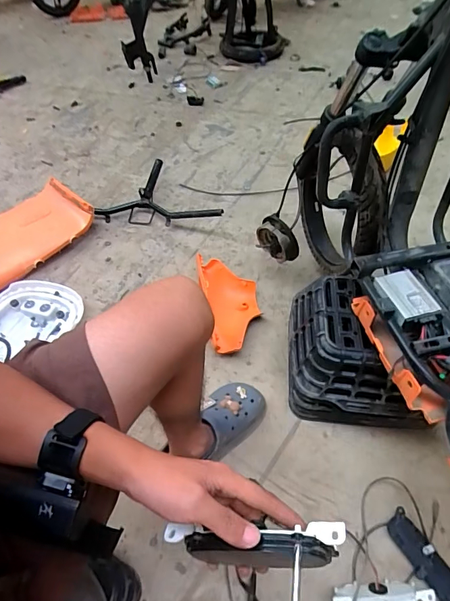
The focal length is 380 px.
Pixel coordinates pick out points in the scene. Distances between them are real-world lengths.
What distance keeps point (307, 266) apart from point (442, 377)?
1.842 ft

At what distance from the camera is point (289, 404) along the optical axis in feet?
2.634

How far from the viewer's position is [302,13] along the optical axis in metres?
1.805

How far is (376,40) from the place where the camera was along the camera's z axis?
0.581 m

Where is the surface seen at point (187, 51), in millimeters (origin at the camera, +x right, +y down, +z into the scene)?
(-161, -1072, 1643)

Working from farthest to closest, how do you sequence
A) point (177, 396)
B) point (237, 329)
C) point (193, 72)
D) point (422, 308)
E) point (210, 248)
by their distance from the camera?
point (193, 72)
point (210, 248)
point (237, 329)
point (422, 308)
point (177, 396)

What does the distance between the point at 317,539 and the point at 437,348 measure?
38.7 centimetres

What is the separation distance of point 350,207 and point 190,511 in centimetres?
53.6

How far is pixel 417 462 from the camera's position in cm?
74.5

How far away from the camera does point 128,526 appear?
27.20 inches

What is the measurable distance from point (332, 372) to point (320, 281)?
180mm

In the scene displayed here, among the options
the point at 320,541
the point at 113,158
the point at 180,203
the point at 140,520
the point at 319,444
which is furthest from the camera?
the point at 113,158

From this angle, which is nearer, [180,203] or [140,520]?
[140,520]

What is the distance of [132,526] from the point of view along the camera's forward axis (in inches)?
27.18

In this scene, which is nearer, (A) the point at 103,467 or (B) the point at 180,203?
(A) the point at 103,467

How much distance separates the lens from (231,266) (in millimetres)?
1071

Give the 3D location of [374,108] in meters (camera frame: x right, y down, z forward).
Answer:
(0.221, -0.282, 0.562)

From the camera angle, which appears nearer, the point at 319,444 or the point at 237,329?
the point at 319,444

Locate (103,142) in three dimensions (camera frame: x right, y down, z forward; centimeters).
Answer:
(-45.4, -58.7, 142.0)

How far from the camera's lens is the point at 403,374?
1.938ft

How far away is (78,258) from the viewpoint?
110.0 centimetres

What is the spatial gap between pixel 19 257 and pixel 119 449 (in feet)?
2.996

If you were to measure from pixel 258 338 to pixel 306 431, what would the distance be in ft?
0.803
